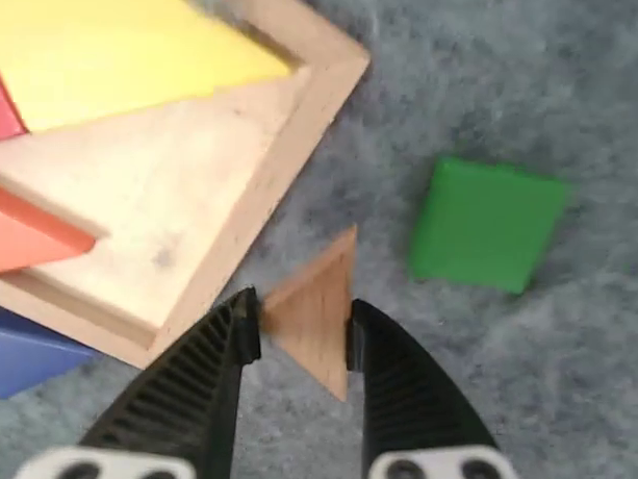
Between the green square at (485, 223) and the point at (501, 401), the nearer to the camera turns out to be the green square at (485, 223).
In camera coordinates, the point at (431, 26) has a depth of 11.8 centimeters.
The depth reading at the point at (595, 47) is 12.0 centimeters.
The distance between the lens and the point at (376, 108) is 12.8 centimeters.
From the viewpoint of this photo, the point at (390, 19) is 11.8 centimeters away.
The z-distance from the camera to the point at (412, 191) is 14.0 centimeters.
